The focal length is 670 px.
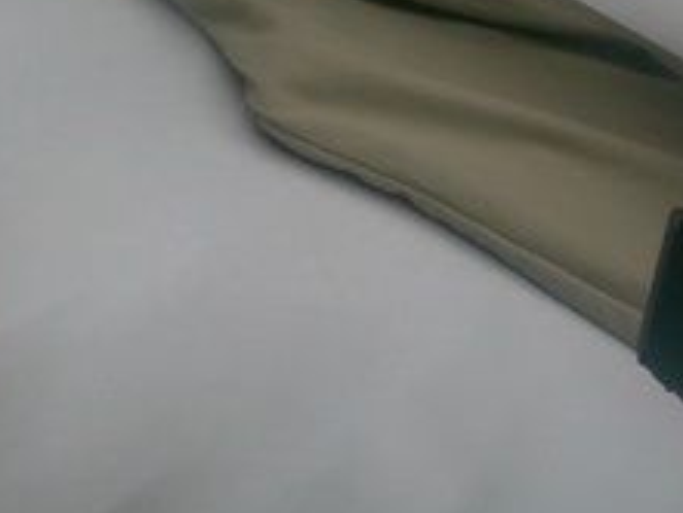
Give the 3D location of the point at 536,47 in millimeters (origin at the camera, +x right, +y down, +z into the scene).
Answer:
(79, -86, 287)

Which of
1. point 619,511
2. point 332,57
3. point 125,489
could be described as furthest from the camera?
point 332,57

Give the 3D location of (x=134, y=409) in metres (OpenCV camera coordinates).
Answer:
(-0.041, 0.030, 0.129)

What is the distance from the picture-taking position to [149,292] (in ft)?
0.49

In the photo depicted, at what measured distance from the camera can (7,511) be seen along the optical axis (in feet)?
0.36

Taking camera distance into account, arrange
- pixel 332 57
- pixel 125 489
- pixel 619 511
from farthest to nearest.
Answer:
pixel 332 57 → pixel 619 511 → pixel 125 489

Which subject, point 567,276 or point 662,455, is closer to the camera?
point 662,455

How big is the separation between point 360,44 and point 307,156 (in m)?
0.07

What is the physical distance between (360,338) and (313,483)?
3.9cm

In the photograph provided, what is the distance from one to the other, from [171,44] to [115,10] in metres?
0.03

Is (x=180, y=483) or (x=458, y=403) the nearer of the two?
(x=180, y=483)

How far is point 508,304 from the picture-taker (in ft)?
0.58

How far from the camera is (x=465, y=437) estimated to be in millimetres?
145

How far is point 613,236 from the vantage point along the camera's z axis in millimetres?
209

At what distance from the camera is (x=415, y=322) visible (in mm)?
165

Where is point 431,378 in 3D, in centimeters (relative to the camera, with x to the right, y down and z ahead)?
(2.0, 2.8, 15.4)

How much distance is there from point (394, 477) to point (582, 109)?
0.18m

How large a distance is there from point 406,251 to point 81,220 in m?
0.08

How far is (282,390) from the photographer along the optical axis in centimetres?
14.1

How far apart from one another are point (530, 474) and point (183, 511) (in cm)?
7.2

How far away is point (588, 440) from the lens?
153mm

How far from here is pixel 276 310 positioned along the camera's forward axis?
0.16 meters

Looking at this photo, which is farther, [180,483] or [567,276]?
[567,276]
